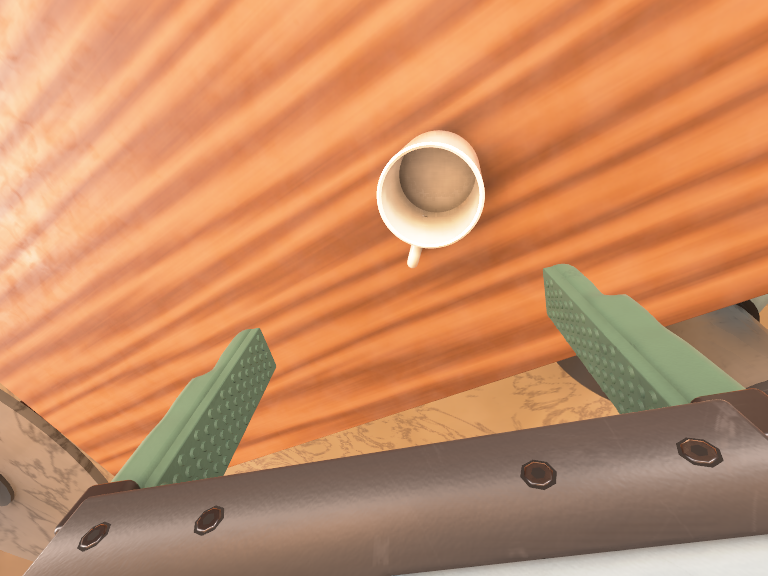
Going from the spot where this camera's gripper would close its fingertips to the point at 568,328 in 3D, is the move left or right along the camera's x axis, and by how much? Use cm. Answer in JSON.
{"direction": "right", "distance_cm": 5.4}

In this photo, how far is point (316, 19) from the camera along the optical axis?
1.160 ft

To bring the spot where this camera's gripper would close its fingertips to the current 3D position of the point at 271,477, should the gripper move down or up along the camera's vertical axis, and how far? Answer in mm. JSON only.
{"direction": "down", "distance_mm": 19}

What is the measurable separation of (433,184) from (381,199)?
9.2 centimetres

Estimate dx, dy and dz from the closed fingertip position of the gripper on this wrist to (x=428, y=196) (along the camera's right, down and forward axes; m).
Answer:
(0.041, -0.109, 0.254)

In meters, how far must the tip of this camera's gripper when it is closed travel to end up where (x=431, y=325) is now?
0.34

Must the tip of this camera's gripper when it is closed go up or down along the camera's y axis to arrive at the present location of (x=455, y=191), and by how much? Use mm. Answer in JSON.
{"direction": "up", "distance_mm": 113}

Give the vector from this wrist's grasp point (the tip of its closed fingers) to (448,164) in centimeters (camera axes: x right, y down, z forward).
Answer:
(5.9, -13.7, 23.5)

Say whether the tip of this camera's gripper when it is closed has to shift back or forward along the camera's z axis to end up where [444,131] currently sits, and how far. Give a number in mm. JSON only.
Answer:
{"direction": "forward", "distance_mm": 216}

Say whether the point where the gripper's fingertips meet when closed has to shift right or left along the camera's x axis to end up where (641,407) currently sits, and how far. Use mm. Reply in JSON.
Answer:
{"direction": "right", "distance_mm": 51}

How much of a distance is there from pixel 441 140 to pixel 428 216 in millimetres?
101

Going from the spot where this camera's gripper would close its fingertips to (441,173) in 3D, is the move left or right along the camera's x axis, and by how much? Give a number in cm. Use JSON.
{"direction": "right", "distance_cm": 5.2}

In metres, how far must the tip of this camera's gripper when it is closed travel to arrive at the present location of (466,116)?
0.29

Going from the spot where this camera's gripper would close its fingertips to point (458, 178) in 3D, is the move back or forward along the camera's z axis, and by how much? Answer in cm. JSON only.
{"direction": "forward", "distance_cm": 23.9}

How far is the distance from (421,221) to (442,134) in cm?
8.3

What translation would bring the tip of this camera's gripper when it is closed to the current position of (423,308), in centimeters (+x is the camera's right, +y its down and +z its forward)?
(4.3, 1.3, 32.9)

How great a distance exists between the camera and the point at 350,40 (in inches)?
14.03

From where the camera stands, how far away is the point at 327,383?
57.8 cm

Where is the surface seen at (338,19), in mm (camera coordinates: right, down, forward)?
(-41, -244, 350)

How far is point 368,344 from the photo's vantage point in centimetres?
52.6
